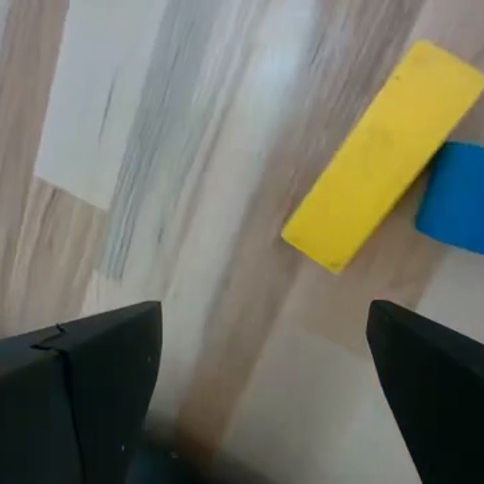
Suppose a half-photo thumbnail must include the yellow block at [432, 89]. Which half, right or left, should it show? right
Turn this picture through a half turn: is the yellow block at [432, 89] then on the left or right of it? left
